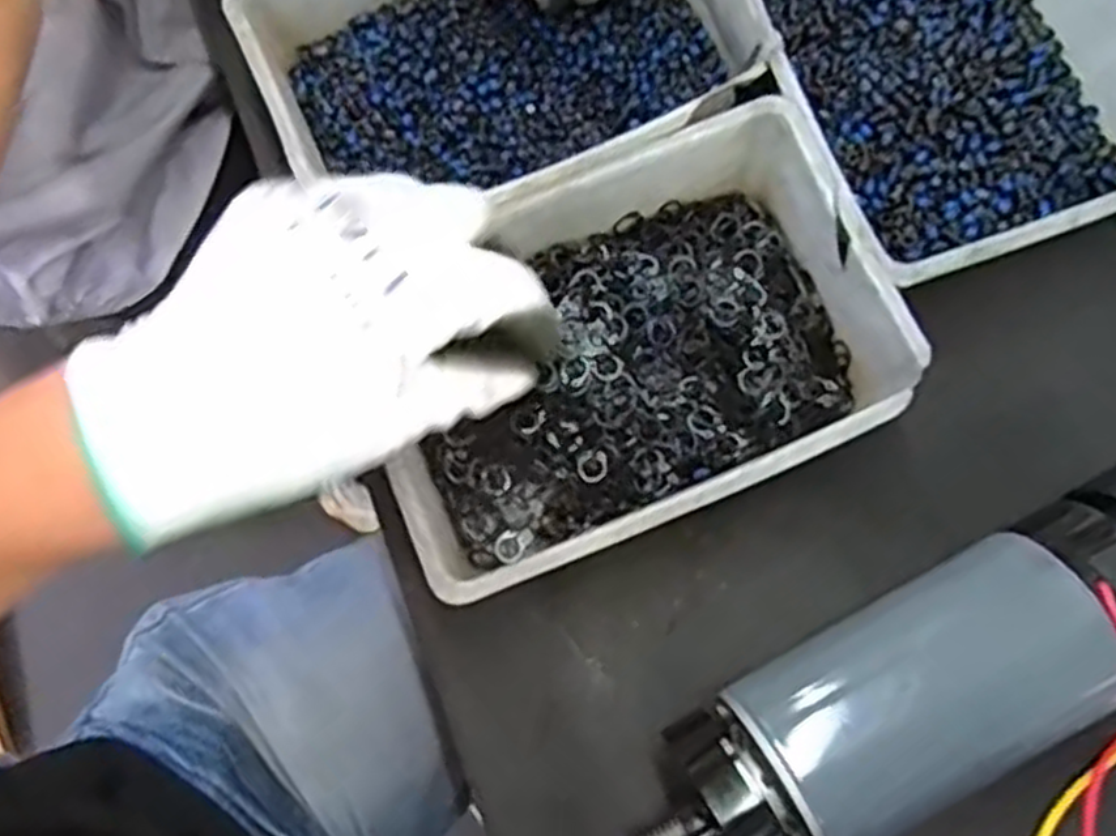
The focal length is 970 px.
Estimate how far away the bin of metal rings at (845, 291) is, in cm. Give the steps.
Opposite edges: (393, 497), (894, 286)
True span ≈ 22.1 cm
Apparent span = √((894 - 393)² + (497 - 286)²) = 544 px
Depth = focal length · true span / apparent span = 970 · 22.1 / 544 = 39.4 cm
